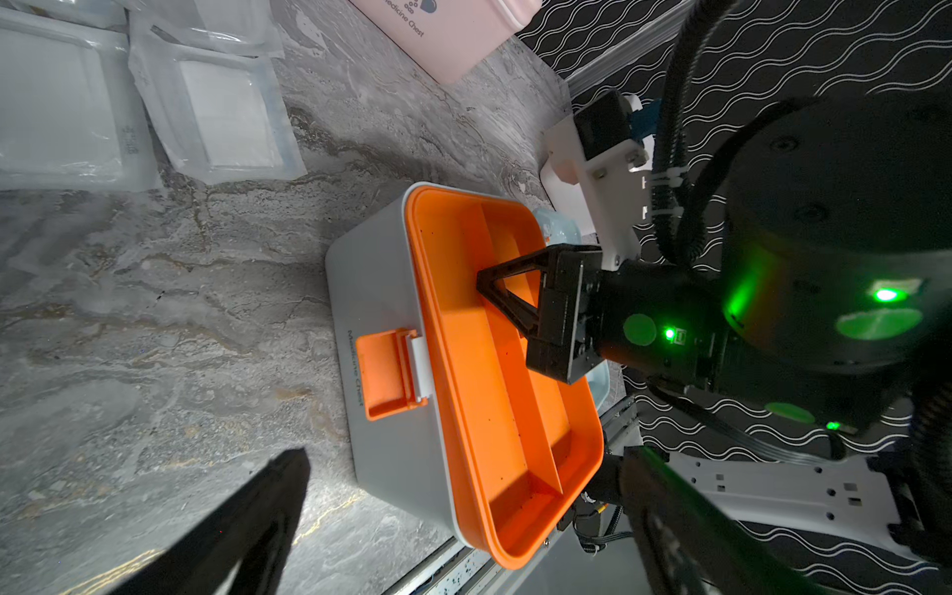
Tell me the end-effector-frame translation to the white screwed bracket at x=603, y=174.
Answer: Right by 3.2 inches / up by 2.0 inches / forward by 5.6 inches.
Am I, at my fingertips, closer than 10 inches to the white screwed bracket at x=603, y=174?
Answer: Yep.
